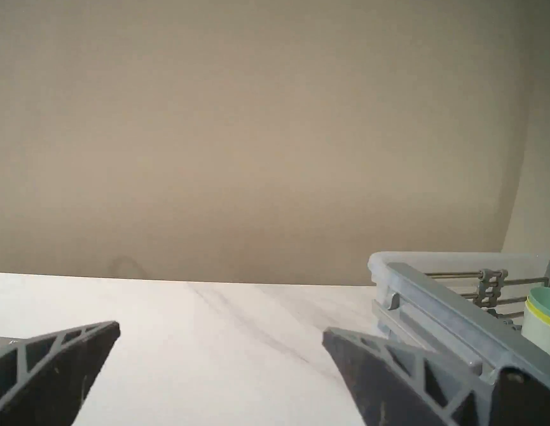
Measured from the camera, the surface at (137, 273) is 0.981 m away.
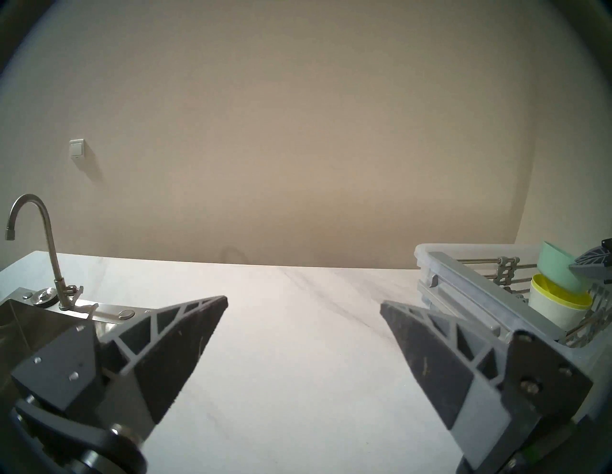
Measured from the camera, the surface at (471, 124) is 0.945 m away.
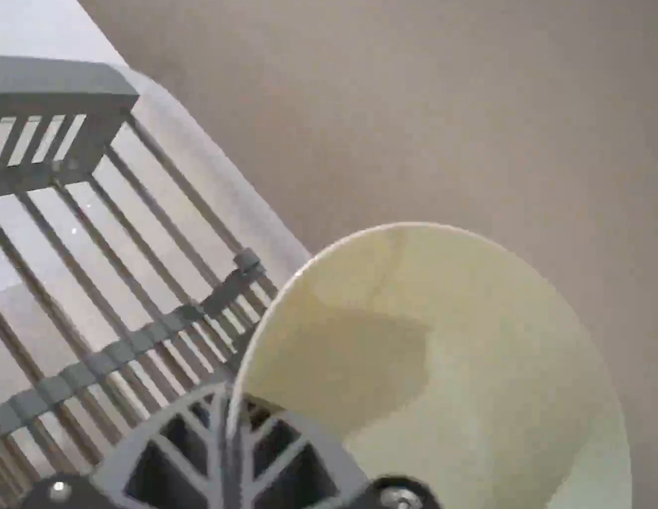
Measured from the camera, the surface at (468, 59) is 0.858 m away.
